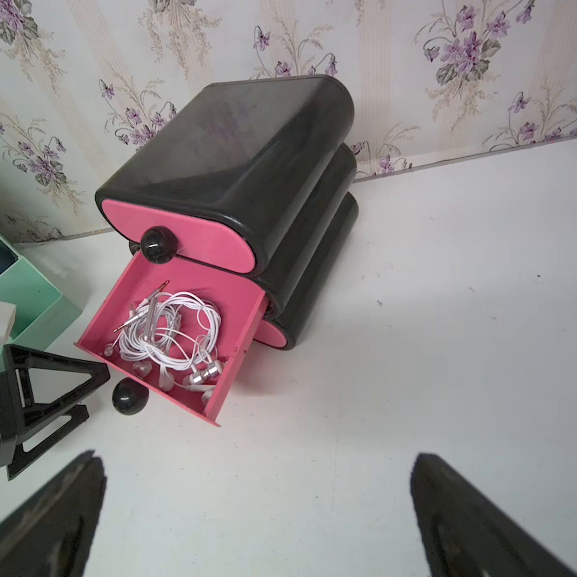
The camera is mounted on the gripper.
1. What is the remaining forward travel for the fingers to reach the round black knob located at (159,243)?
around 0.194 m
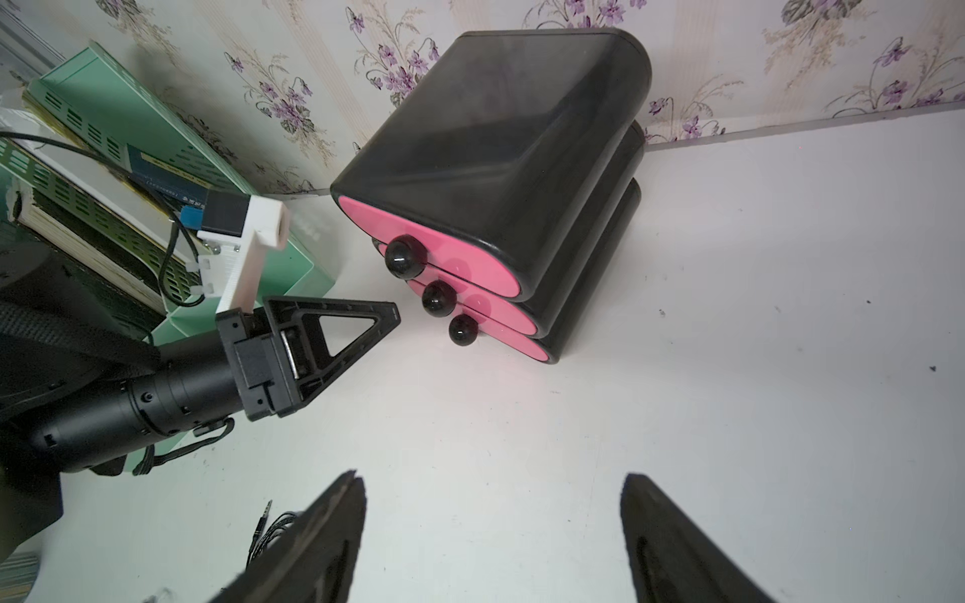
2. What is the remaining forward travel for the fingers to reach the bottom knob located at (464,327)?
around 0.212 m
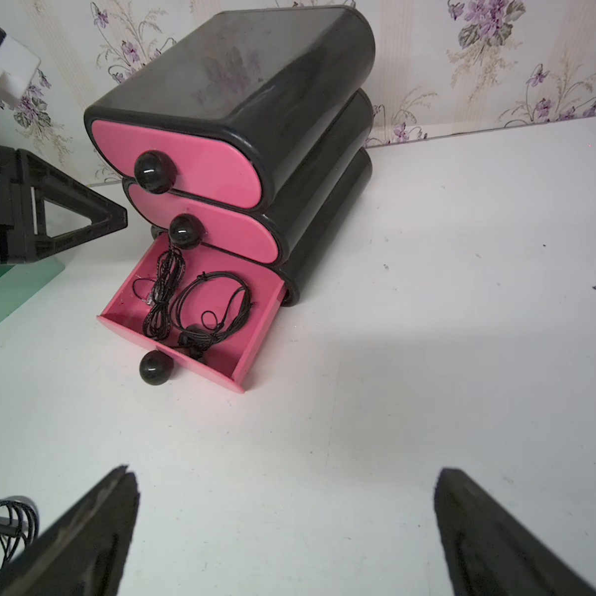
3. What is the remaining forward travel for the fingers to reach the round black knob located at (155,170)?
around 0.201 m
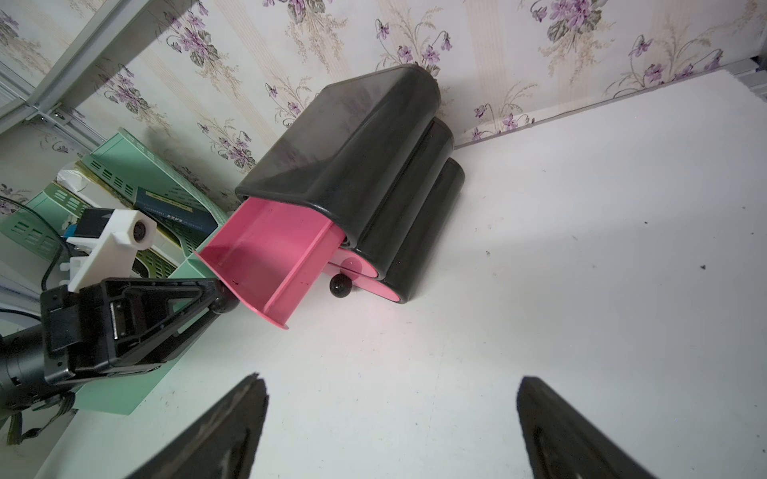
4. What is the remaining forward travel for the fingers to reach the pink plastic drawer located at (270,252)?
around 0.199 m
